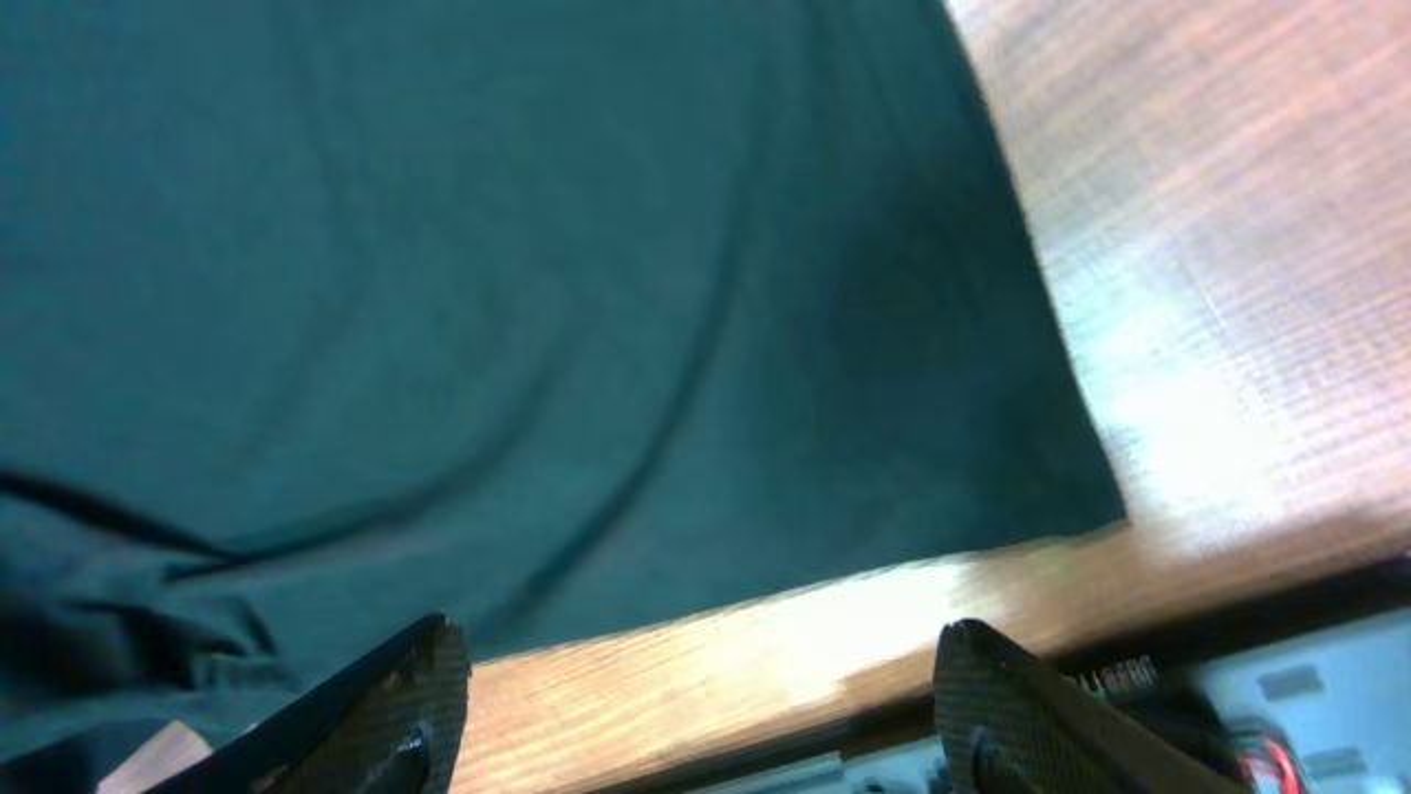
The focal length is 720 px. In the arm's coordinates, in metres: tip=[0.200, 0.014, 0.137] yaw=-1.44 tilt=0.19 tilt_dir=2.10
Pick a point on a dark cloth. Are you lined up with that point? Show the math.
Dark cloth: at (525, 320)
Going straight down, the gripper lands at: (786, 279)
Offset right in the picture ≈ -0.089 m
Offset up in the picture ≈ -0.021 m
Picture right, in the arm's axes = (cos(yaw), sin(yaw)) = (cos(-1.44), sin(-1.44)) = (0.130, -0.991)
Picture up, in the arm's axes = (-sin(yaw), cos(yaw)) = (0.991, 0.130)
Move = offset right × picture right + offset up × picture up = -0.089 × (0.130, -0.991) + (-0.021) × (0.991, 0.130) = (-0.032, 0.085) m
New position = tip + move = (0.200, 0.014) + (-0.032, 0.085) = (0.168, 0.099) m
Distance to move = √((-0.032)² + 0.085²) = 0.091 m
Lined up (within 0.02 m)? 0.091 ≥ 0.02, so no
